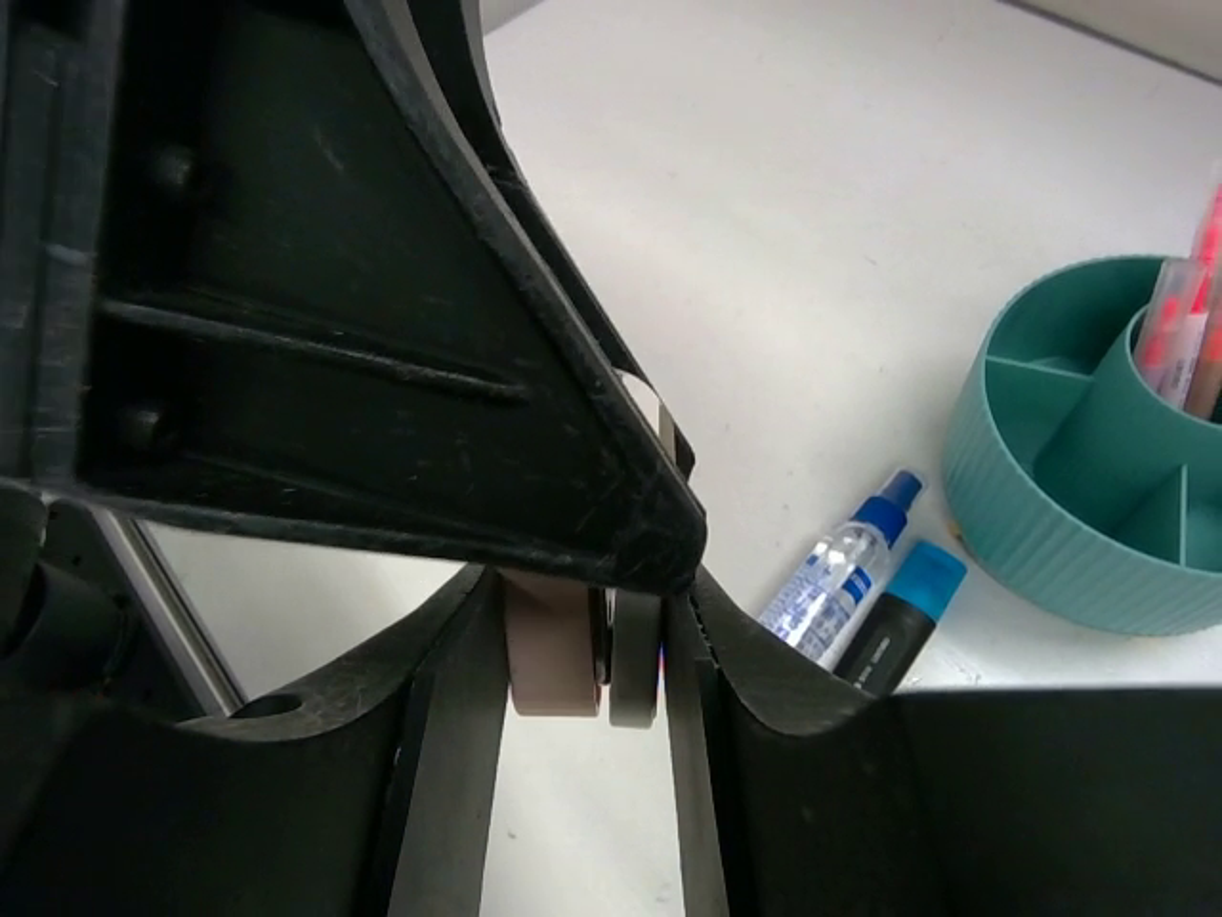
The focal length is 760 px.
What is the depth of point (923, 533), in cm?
36.6
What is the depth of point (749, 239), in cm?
47.8
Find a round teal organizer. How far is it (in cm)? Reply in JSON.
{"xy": [1083, 486], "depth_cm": 31.6}
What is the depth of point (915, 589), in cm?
34.1
